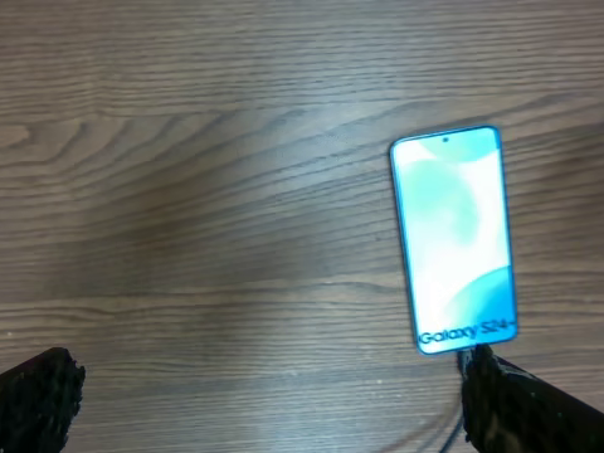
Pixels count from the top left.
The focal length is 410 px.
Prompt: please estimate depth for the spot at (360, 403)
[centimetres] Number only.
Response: 31

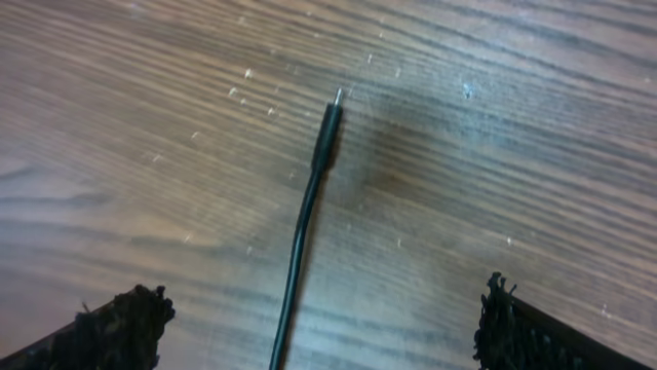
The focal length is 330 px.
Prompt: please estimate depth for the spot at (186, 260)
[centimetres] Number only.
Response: 17

